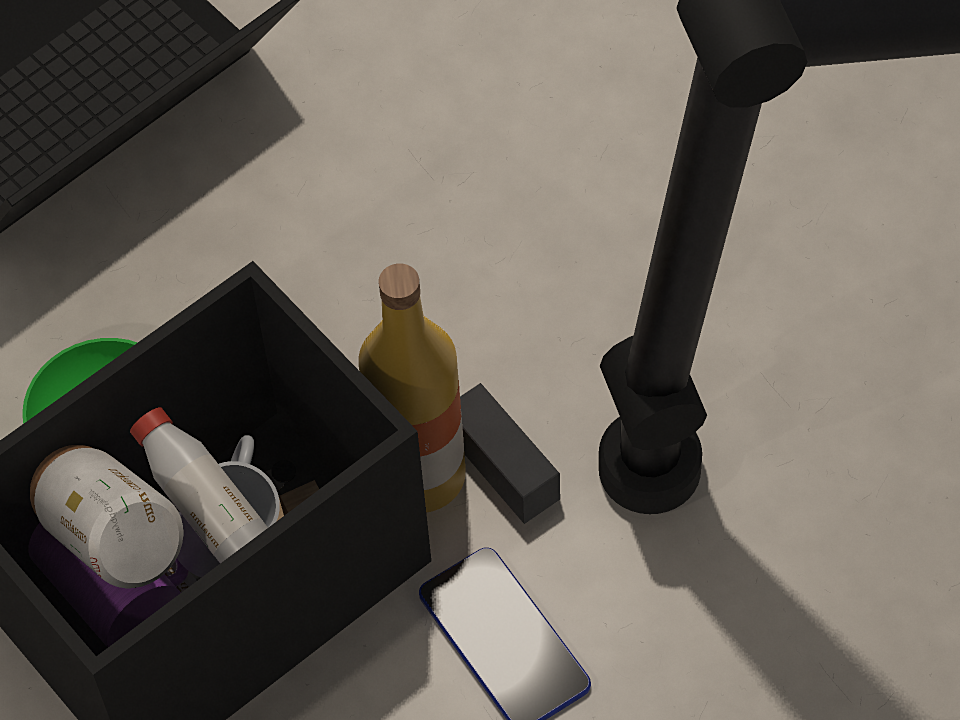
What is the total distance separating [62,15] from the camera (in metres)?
2.549

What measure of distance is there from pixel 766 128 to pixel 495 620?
53.6 cm

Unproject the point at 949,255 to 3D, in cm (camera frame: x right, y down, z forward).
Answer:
(40.3, -9.0, 240.3)

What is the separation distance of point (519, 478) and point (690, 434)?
0.150 metres

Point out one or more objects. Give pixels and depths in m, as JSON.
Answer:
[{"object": "phone", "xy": [504, 638], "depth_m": 2.227}, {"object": "block", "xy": [507, 456], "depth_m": 2.265}]

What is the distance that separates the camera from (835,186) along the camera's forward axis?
244.2 centimetres

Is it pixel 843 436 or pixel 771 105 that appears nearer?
pixel 843 436

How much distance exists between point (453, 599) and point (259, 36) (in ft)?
1.794

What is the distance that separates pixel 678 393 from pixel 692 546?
0.172m

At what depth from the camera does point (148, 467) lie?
2.255 metres

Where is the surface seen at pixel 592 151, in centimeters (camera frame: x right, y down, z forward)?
(9.9, -18.4, 246.9)

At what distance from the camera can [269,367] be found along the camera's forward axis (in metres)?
2.275

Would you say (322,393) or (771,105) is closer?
(322,393)

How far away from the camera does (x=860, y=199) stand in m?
2.435

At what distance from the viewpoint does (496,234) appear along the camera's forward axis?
2.429 m

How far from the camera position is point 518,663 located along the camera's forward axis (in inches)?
87.22

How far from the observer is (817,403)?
2.334m

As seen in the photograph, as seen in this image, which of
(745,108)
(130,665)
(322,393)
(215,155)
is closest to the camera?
(745,108)
